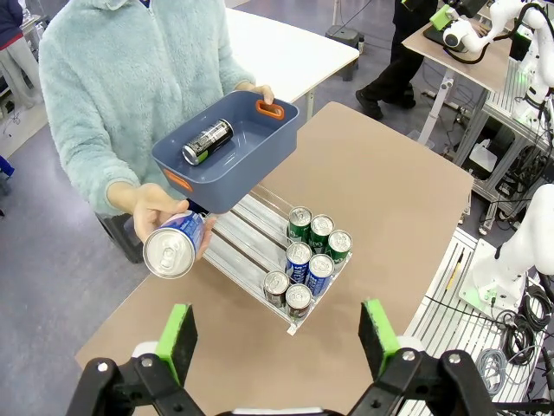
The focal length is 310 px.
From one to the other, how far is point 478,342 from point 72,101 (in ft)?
4.013

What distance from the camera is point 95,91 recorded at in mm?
517

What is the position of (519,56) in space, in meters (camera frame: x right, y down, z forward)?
(1.848, -1.176, 1.655)

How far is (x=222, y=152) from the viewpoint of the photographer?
27.28 inches

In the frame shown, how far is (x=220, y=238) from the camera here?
80.8 centimetres

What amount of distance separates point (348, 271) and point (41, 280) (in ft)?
6.497

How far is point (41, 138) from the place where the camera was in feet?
7.790

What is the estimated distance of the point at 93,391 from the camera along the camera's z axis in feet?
0.251

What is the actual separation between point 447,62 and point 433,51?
0.378ft

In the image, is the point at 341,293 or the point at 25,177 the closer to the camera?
the point at 341,293

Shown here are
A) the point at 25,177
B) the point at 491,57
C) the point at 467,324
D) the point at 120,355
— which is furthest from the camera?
the point at 25,177

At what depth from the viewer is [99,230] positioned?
1838mm

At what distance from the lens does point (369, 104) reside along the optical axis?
93.05 inches

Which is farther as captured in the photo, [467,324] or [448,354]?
[467,324]

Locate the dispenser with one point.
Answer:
(247,238)

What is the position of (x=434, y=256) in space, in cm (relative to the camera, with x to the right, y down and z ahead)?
(42.6, 12.7, 77.7)

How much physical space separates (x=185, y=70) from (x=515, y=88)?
200.2 cm

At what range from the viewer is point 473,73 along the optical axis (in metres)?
1.322
